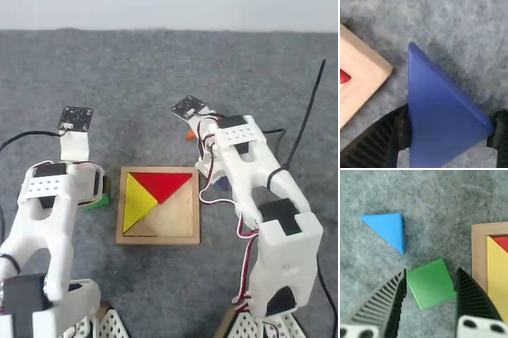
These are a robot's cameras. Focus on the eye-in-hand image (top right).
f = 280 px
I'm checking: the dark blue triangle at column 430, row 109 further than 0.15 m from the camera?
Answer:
no
